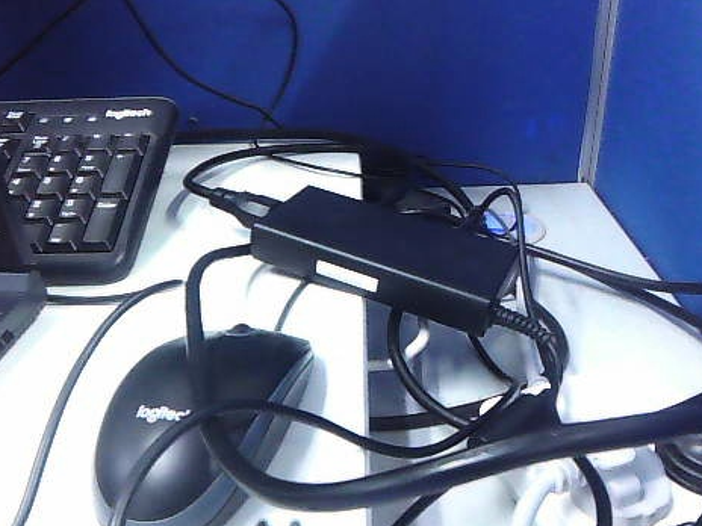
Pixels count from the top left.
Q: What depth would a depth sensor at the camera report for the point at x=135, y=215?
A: 387mm
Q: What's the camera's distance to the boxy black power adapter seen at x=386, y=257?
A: 339mm
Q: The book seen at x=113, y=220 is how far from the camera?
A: not in the image
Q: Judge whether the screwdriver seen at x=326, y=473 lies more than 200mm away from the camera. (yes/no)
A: no screwdriver in this image
